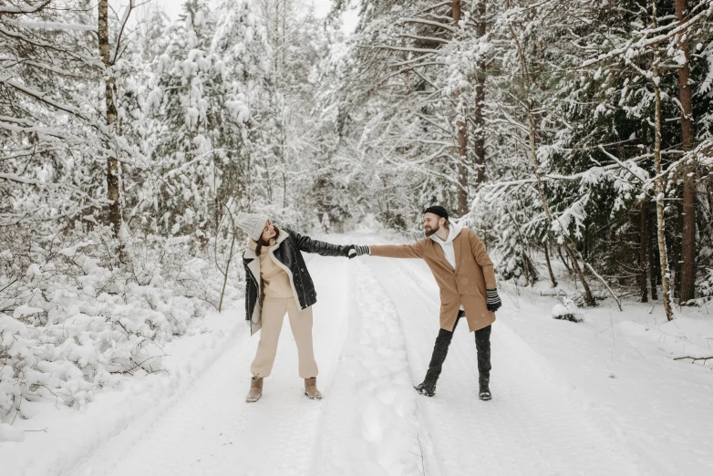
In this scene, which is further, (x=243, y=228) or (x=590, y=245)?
(x=590, y=245)

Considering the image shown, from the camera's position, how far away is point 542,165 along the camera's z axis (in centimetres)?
897

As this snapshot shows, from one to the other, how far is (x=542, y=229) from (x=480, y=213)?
4.47 feet

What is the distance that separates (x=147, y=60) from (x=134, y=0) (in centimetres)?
1438

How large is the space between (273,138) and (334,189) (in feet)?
46.7

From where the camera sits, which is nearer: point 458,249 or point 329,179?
point 458,249

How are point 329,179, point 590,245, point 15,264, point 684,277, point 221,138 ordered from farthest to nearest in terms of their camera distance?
point 329,179, point 221,138, point 590,245, point 684,277, point 15,264

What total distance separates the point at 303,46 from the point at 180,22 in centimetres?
1003

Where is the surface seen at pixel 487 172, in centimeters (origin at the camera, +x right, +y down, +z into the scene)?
(450, -224, 1316)

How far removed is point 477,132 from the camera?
477 inches

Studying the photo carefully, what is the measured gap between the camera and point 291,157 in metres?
21.7

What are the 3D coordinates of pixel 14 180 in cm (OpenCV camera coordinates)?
(-400, -68, 448)

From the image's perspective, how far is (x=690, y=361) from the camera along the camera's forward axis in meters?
5.31

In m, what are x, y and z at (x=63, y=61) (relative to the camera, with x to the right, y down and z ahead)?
(-4.14, -2.49, 5.40)

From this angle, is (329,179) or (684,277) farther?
(329,179)

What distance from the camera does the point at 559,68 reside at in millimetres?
6805

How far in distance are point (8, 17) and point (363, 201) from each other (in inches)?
1427

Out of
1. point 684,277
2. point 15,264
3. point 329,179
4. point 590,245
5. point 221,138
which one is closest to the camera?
point 15,264

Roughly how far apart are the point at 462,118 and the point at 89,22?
8948mm

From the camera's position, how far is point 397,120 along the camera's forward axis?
43.8 ft

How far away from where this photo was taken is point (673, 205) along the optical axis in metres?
7.80

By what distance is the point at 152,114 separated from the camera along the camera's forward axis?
11.6 metres

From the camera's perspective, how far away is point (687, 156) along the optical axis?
5203 millimetres
